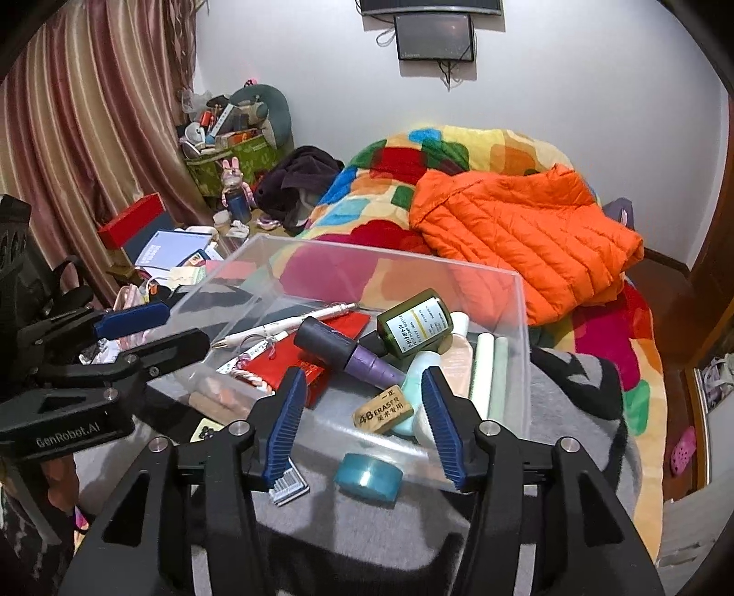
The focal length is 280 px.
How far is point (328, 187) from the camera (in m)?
0.87
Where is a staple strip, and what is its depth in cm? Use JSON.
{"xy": [288, 488], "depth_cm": 15.4}
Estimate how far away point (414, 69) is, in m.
1.13
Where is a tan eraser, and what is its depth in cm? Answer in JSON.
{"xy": [383, 413], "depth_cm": 18.3}
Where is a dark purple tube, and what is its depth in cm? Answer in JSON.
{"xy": [348, 355], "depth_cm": 20.2}
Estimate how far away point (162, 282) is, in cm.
68.3
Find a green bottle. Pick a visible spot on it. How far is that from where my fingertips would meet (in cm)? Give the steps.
Where the fingertips would meet: pixel (362, 382), depth ≈ 12.9 cm
Green bottle: pixel (415, 321), depth ≈ 21.3 cm
Ahead = object depth - fingertip depth = 21.3 - 12.9 = 8.4 cm
Right of the fingertips ≈ 4.1 cm
Down from the fingertips ≈ -2.4 cm
Distance = √(ahead² + right² + down²) = √(8.4² + 4.1² + (-2.4)²) = 9.7 cm
